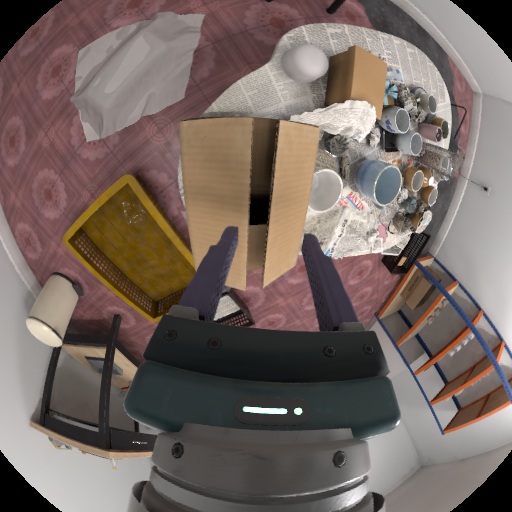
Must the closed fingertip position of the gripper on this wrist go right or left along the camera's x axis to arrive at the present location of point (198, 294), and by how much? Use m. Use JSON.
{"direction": "left", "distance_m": 0.040}

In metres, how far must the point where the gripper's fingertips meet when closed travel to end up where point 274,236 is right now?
0.072

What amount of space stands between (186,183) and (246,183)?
0.073 metres

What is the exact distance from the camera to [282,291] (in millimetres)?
1226

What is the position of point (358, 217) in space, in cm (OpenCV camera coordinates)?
(27.1, -10.2, 45.5)

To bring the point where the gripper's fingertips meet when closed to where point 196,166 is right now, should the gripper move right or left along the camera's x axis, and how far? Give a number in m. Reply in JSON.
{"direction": "left", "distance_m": 0.077}

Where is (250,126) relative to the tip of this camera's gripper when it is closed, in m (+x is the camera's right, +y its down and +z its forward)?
(-0.018, -0.103, -0.018)

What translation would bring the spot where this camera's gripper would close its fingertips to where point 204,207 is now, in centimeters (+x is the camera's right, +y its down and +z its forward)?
(-7.2, -4.1, 4.8)

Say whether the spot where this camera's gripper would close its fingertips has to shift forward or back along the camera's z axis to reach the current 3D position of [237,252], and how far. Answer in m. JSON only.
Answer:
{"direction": "forward", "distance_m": 0.072}

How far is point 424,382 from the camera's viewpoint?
1398 mm

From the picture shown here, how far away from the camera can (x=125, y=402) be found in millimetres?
33

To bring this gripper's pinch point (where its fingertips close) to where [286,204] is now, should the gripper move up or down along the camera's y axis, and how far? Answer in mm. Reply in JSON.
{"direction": "up", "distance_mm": 46}

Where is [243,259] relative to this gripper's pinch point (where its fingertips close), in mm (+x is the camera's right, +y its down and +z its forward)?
(-28, 20, 76)

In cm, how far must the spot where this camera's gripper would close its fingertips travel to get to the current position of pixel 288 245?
11.3

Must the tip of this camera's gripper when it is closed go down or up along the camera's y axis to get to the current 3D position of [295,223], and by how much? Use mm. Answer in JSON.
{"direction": "up", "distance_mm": 29}

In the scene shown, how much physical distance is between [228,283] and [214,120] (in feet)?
0.695

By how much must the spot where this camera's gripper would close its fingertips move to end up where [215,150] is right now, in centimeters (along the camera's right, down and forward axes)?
(-5.3, -9.0, 0.4)

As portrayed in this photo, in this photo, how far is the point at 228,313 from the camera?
1.228m

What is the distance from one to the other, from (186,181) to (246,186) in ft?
0.239

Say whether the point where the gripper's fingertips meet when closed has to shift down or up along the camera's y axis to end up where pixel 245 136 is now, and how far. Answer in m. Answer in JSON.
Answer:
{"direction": "up", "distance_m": 0.096}
